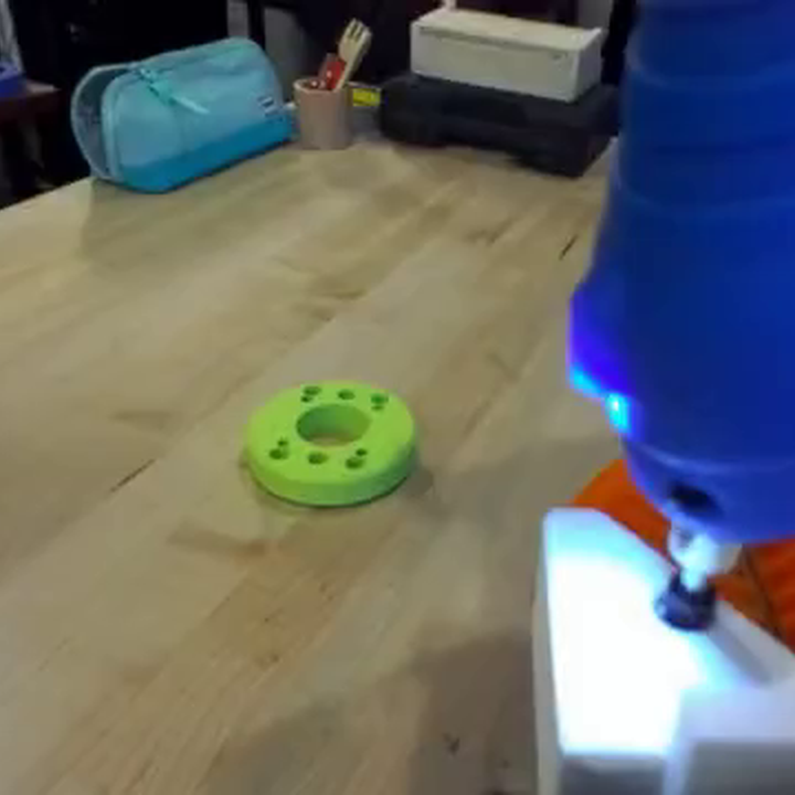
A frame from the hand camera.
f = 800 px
**Question:** How much distance separates the camera from the blue zip pouch? Round it.
**Answer:** 28 inches

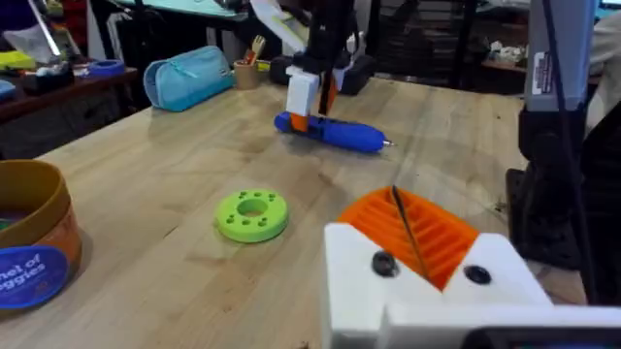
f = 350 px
**Question:** How much distance separates the camera from the blue zip pouch @ x=186, y=78? Round it.
**Answer:** 30 inches

